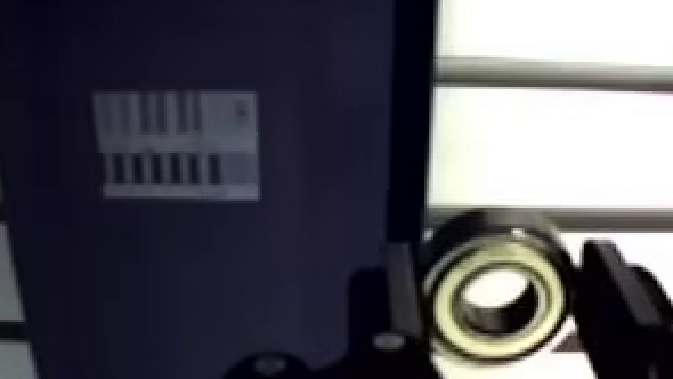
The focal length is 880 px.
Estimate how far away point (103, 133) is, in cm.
26.3
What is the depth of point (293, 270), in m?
0.285
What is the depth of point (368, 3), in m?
0.246
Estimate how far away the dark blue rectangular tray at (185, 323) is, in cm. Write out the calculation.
True span ≈ 12.7 cm
Edges: (7, 213), (425, 161)
Span in the image = √((425 - 7)² + (213 - 161)²) = 421 px
Distance from the camera = focal length · true span / span in the image = 880 · 12.7 / 421 = 26.5 cm
